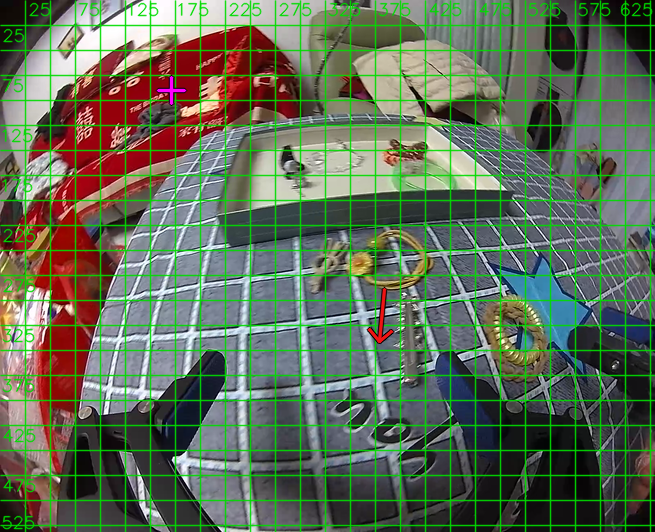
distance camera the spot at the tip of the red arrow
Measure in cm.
15.1

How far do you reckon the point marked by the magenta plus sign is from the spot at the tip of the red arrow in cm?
175.7

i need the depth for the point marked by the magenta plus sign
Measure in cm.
97.2

